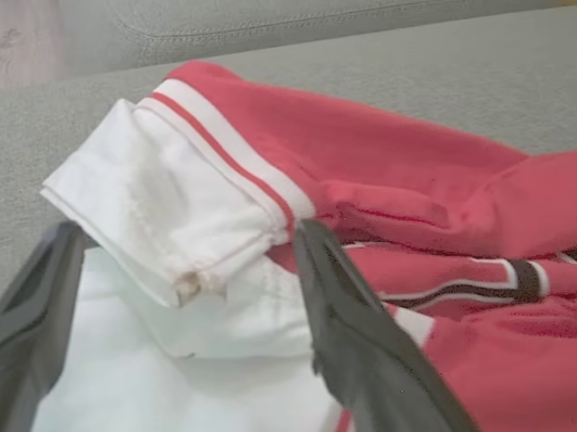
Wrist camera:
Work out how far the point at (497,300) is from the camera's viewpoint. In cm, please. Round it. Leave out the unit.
18
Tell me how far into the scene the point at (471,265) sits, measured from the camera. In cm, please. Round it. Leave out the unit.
18
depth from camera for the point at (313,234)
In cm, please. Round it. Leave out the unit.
10
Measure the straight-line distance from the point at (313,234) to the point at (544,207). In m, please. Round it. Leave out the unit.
0.13
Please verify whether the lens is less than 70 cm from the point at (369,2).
yes
